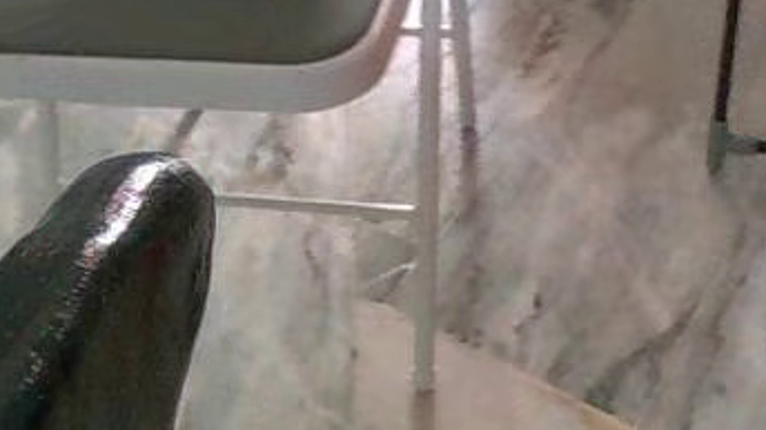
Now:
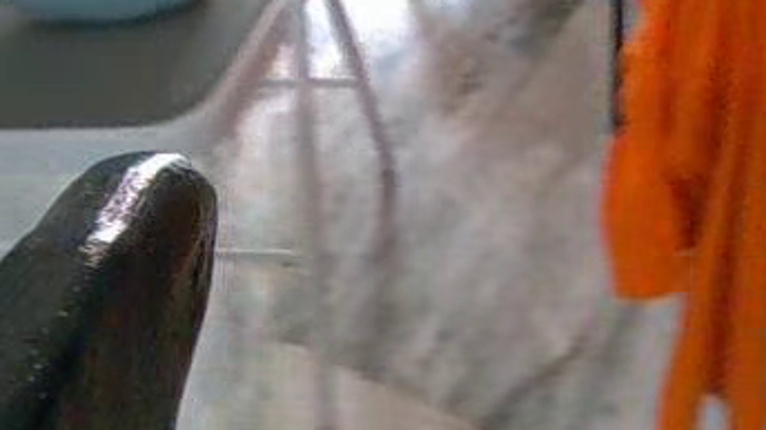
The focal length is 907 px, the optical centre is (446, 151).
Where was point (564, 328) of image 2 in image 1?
[666, 301]
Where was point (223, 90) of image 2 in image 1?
[372, 32]
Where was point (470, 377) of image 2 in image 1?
[573, 347]
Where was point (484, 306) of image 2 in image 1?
[581, 274]
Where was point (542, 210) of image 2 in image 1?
[634, 178]
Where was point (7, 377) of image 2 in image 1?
on the gripper
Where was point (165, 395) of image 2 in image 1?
on the gripper
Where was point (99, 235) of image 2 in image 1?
on the gripper
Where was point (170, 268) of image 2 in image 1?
on the gripper
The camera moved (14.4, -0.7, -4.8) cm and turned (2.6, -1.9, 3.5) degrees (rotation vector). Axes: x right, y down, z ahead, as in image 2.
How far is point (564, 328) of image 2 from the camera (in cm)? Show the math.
Same point in image 1: (666, 301)
Lens distortion: small
Without the rotation = (666, 301) rotated by (-2.6, 1.9, -3.5) degrees = (710, 330)
Shift in x = 710 − 564 = 146 px
Pixels from centre = 710 − 446 = 264 px
Depth = (focal length × move right − pixels from centre × move ahead) / shift = (907 × 14.4 − 264 × (-4.8)) / 146 = (13060.8 − (-1267.2)) / 146 = 14328 / 146 = 98.1 cm
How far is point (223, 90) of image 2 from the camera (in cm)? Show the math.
Same point in image 1: (372, 32)
Lens distortion: small
Without the rotation = (372, 32) rotated by (-2.6, 1.9, -3.5) degrees = (397, 78)
Shift in x = 397 − 223 = 174 px
Pixels from centre = 397 − 446 = -49 px
Depth = (focal length × move right − pixels from centre × move ahead) / shift = (907 × 14.4 − (-49) × (-4.8)) / 174 = (13060.8 − 235.2) / 174 = 12825.6 / 174 = 73.7 cm
